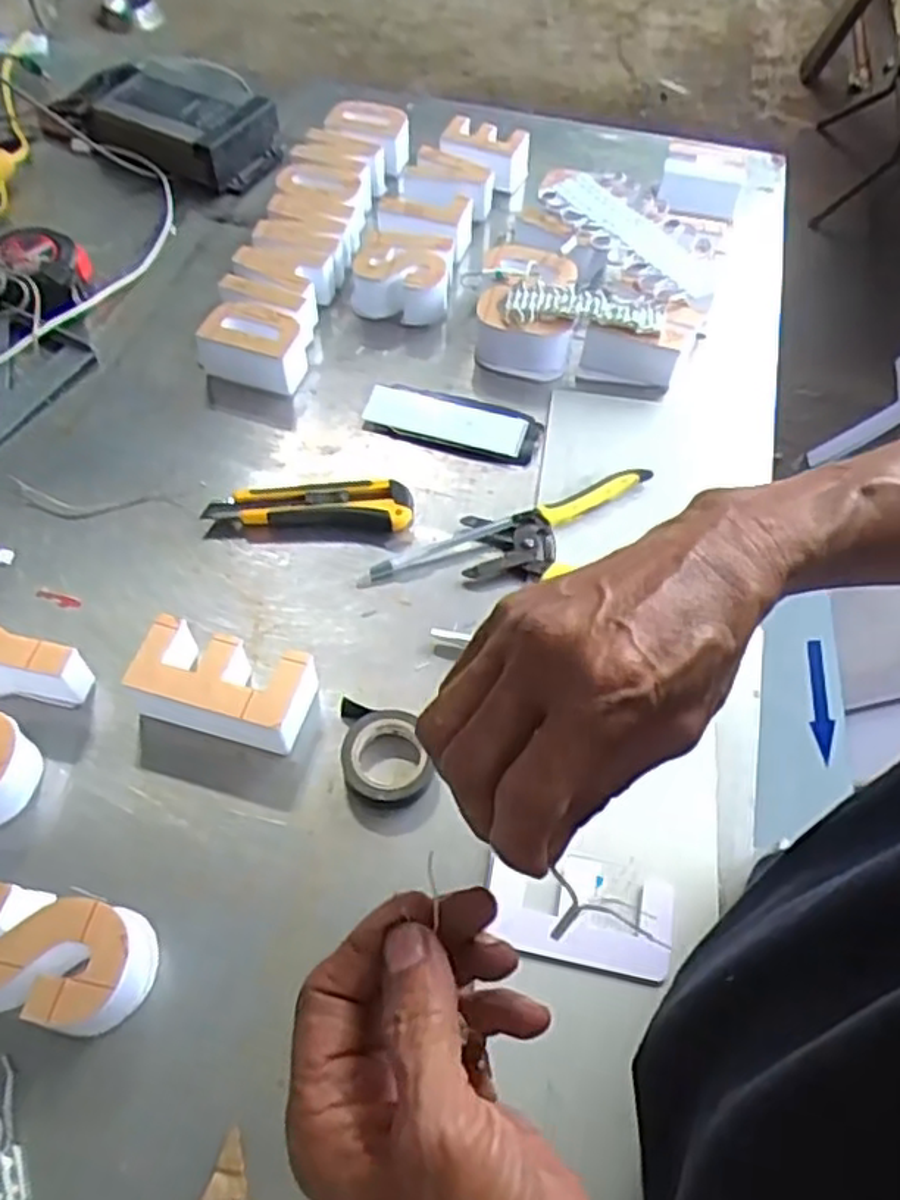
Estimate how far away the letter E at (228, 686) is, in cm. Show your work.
Opposite edges: (132, 658), (310, 710)
Real span ≈ 12.2 cm
Span in pixels = √((310 − 132)² + (710 − 658)²) = 185 px
Focal length ≈ 860 px
Distance from the camera = focal length × real span / span in pixels = 860 × 12.2 / 185 = 56.7 cm
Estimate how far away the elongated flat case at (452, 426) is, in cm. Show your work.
Opposite edges: (366, 403), (537, 445)
Real span ≈ 14.9 cm
Span in pixels = √((537 − 366)² + (445 − 403)²) = 176 px
Distance from the camera = focal length × real span / span in pixels = 860 × 14.9 / 176 = 72.8 cm
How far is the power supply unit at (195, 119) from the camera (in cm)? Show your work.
Opposite edges: (118, 84), (276, 164)
Real span ≈ 18.7 cm
Span in pixels = √((276 − 118)² + (164 − 84)²) = 177 px
Distance from the camera = focal length × real span / span in pixels = 860 × 18.7 / 177 = 90.9 cm
